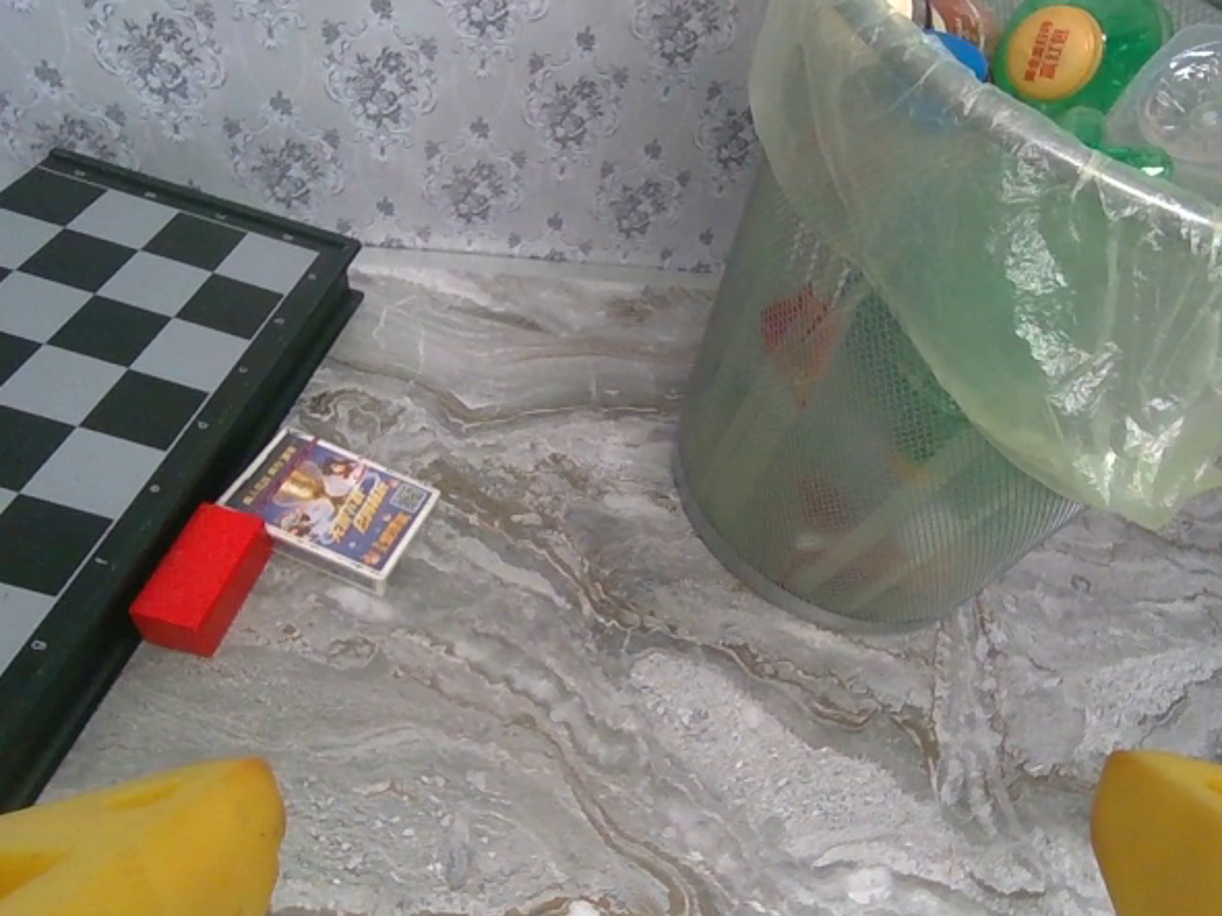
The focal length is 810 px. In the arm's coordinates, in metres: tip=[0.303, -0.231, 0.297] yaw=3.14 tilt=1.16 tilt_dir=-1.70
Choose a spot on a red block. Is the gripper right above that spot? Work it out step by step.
Red block: pixel (187, 608)
Going straight down, the gripper lands: below the picture
Error right in the picture ≈ -0.145 m
Error up in the picture ≈ 0.147 m
Picture right, in the arm's axes = (cos(yaw), sin(yaw)) = (cos(3.14), sin(3.14)) = (-1.000, 0.002)
Picture up, in the arm's axes = (-sin(yaw), cos(yaw)) = (-0.002, -1.000)
Move = error right × picture right + error up × picture up = -0.145 × (-1.000, 0.002) + 0.147 × (-0.002, -1.000) = (0.145, -0.147) m
New position = tip + move = (0.303, -0.231) + (0.145, -0.147) = (0.448, -0.378) m
Length of the move = √(0.145² + (-0.147)²) = 0.206 m
Lined up (within 0.02 m)? 0.206 ≥ 0.02, so no
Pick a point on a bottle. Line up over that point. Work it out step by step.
Bottle: pixel (1067, 56)
Going straight down, the gripper lands: below the picture
Error right in the picture ≈ 0.147 m
Error up in the picture ≈ 0.285 m
Picture right, in the arm's axes = (cos(yaw), sin(yaw)) = (cos(3.14), sin(3.14)) = (-1.000, 0.002)
Picture up, in the arm's axes = (-sin(yaw), cos(yaw)) = (-0.002, -1.000)
Move = error right × picture right + error up × picture up = 0.147 × (-1.000, 0.002) + 0.285 × (-0.002, -1.000) = (-0.148, -0.285) m
New position = tip + move = (0.303, -0.231) + (-0.148, -0.285) = (0.155, -0.516) m
Length of the move = √((-0.148)² + (-0.285)²) = 0.321 m
Already lined up (within 0.02 m)? 0.321 ≥ 0.02, so no
